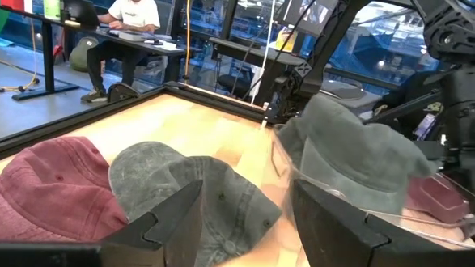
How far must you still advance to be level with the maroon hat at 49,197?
Still 4.5 inches.
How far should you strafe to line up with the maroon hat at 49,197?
Looks like 6.6 inches to the left.
